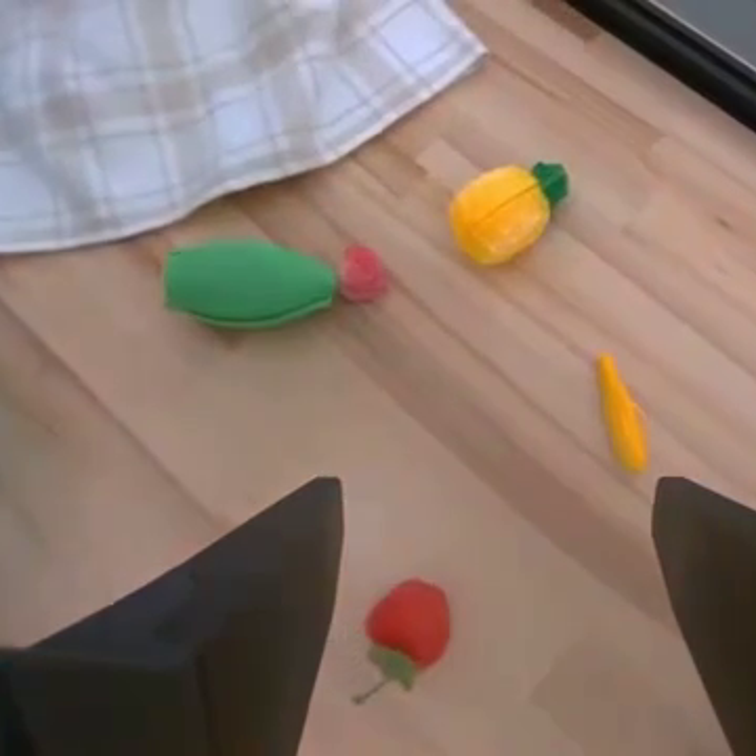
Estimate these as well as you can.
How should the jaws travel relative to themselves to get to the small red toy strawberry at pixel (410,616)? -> left 2.6 centimetres / down 16.1 centimetres / forward 16.7 centimetres
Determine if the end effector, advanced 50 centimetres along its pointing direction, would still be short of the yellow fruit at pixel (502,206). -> no
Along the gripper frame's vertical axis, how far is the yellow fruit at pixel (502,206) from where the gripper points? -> up 1.5 centimetres
